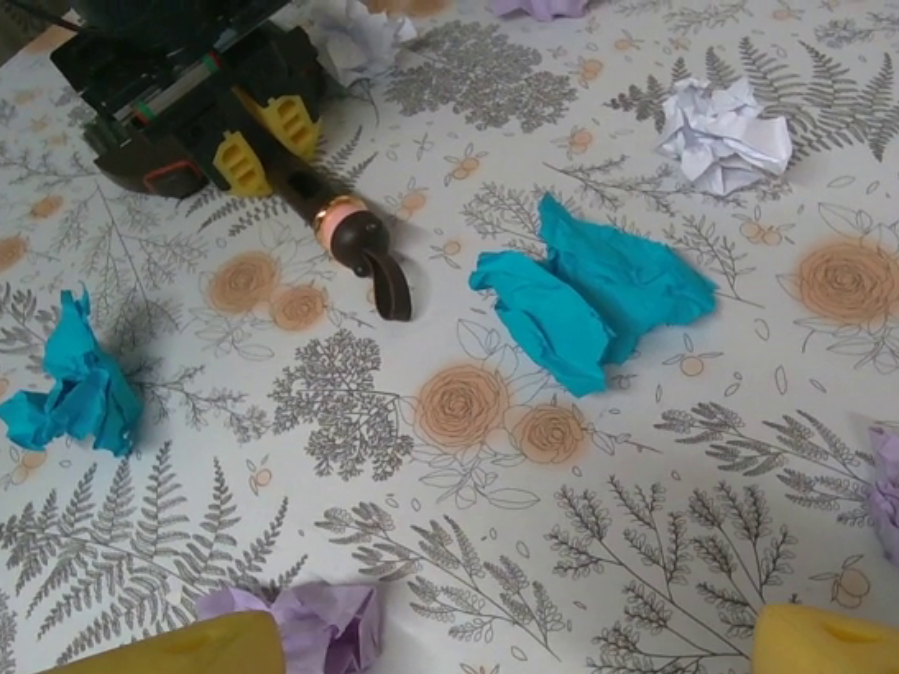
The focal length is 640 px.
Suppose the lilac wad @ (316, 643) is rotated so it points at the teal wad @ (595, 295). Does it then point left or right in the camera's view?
right

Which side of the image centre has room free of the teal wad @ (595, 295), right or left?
left

